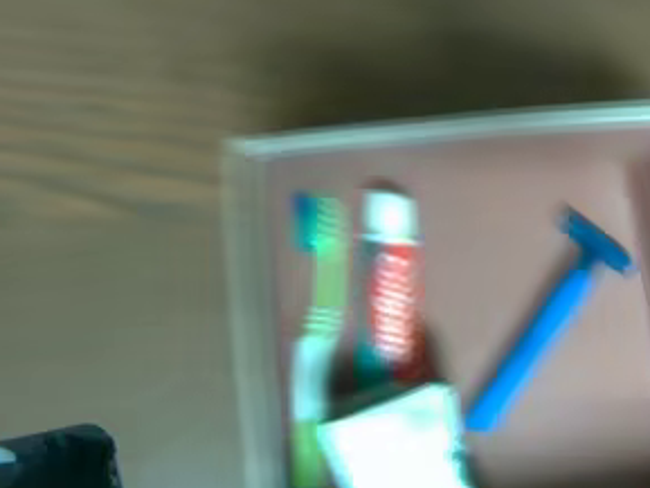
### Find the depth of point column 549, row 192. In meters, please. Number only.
0.361

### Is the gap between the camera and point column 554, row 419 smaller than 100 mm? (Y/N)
N

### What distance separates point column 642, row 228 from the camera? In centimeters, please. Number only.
35.5

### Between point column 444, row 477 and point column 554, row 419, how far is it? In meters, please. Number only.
0.071

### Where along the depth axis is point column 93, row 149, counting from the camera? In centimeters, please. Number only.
36.6

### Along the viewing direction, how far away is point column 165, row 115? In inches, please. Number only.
14.5

